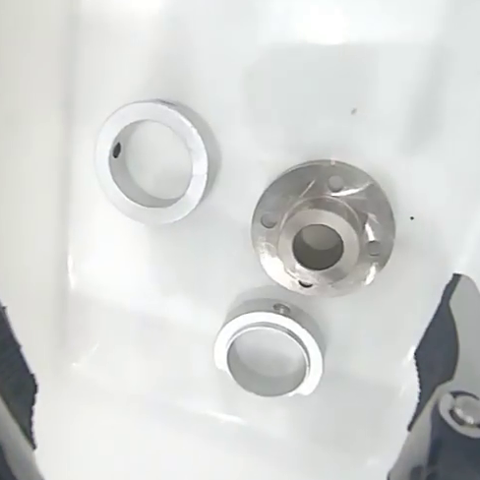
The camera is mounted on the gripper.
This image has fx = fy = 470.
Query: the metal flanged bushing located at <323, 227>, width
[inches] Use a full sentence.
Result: Edge to edge, the metal flanged bushing located at <323, 227> spans 2.1 inches.
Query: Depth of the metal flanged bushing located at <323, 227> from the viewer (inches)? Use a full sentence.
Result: Along the camera's viewing axis, the metal flanged bushing located at <323, 227> is 6.8 inches out.
